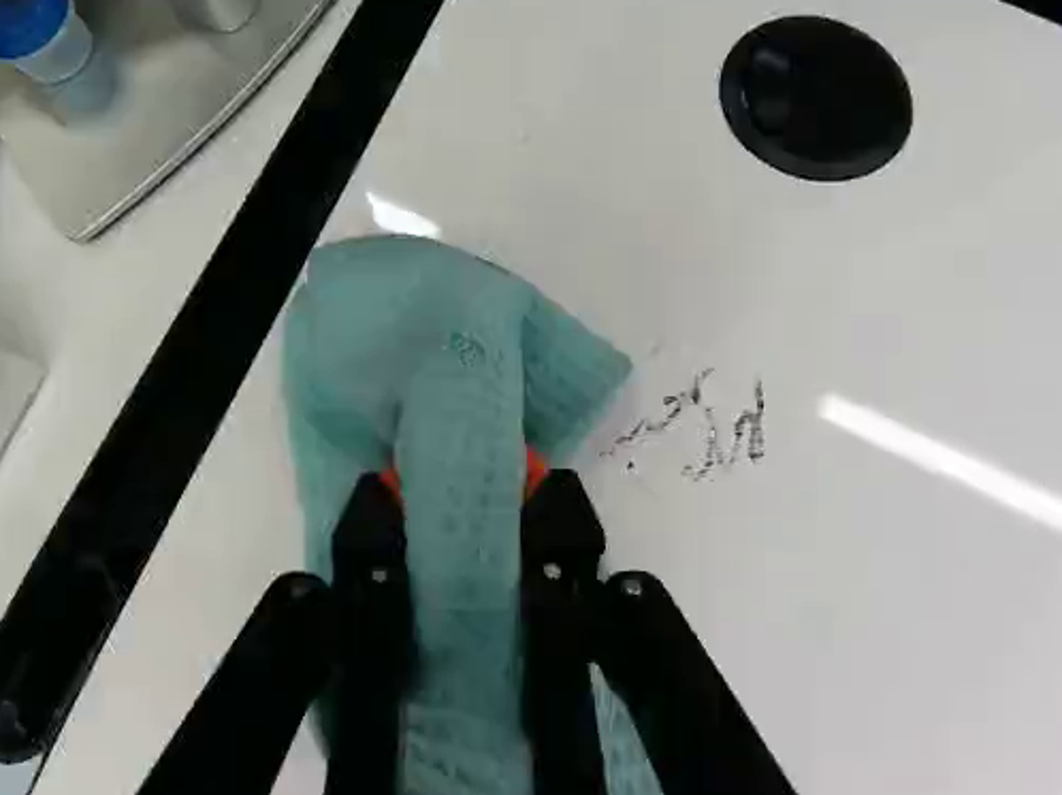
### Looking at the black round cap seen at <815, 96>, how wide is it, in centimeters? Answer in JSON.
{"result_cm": 9.1}

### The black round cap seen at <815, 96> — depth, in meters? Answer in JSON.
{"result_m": 0.235}

